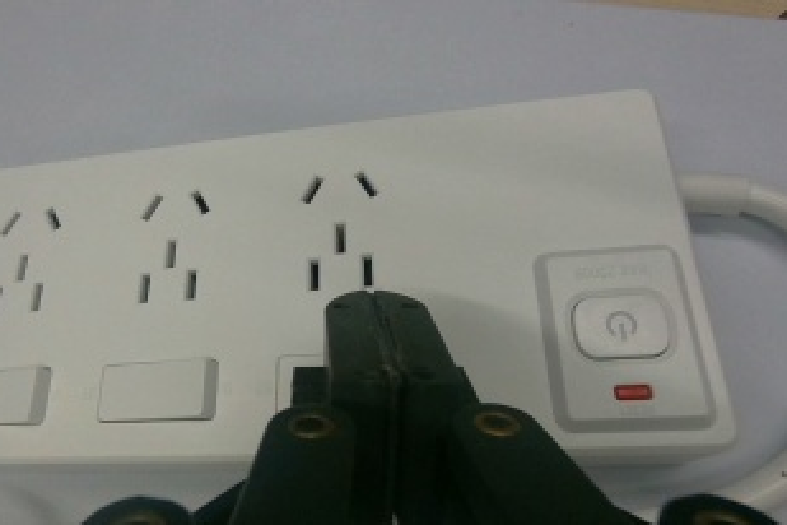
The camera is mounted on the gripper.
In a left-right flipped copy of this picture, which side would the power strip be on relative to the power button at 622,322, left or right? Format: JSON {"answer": "right"}
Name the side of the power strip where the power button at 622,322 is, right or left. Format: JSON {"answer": "right"}
